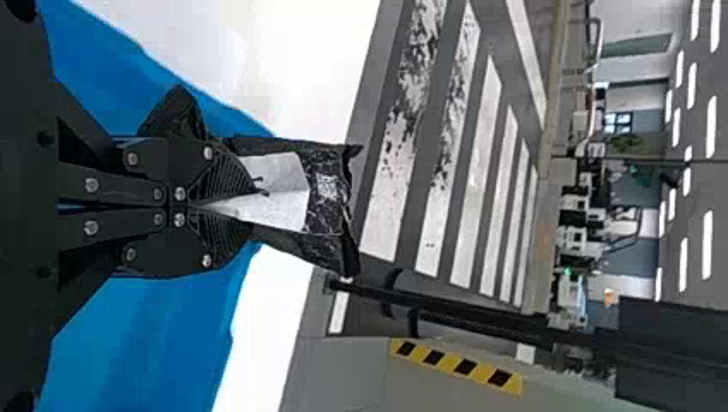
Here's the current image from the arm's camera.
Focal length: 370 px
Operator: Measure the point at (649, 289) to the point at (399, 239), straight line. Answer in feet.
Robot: 37 ft
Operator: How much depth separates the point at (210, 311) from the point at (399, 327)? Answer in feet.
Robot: 7 ft
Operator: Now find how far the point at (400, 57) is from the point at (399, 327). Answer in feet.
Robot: 6 ft
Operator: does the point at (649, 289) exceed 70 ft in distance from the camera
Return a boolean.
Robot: false
